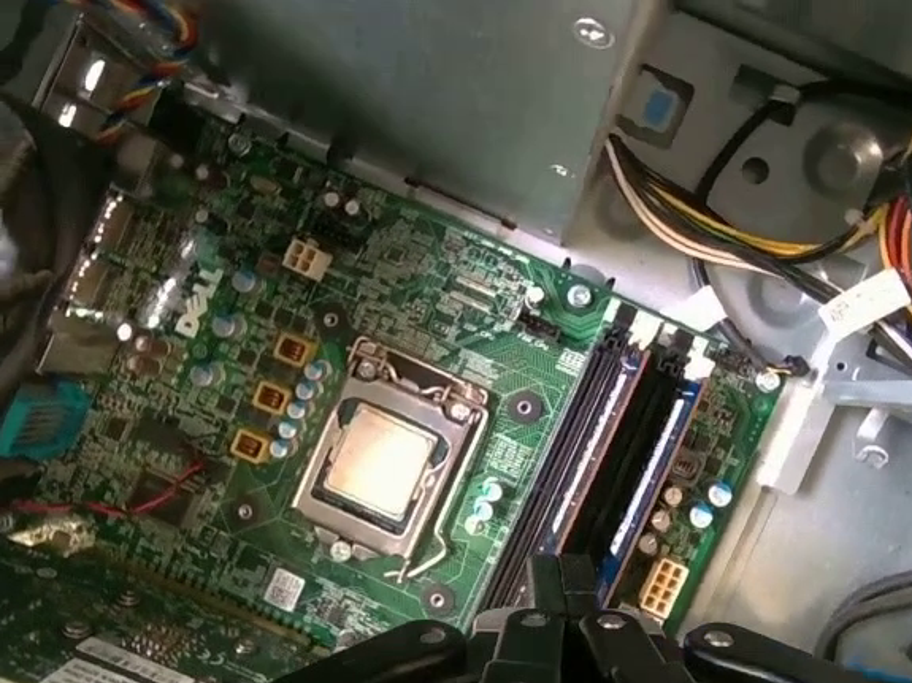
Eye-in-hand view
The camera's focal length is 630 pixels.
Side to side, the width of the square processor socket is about 5 centimeters.
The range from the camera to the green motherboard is 21 centimeters.
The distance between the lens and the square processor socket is 22 centimeters.
